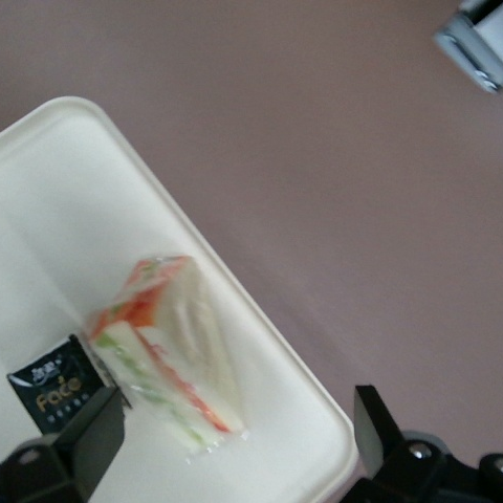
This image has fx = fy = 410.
For a straight-on approach to the tray at pixel <22, 230>, shift the end effector 7 in left and 2 in up.
Measured against the small black carton at pixel <58, 381> and the sandwich at pixel <174, 346>, the gripper tips sit closer to the sandwich.
Measured along the approach axis, the fingertips are short of the tray at pixel <22, 230> by 7 in.
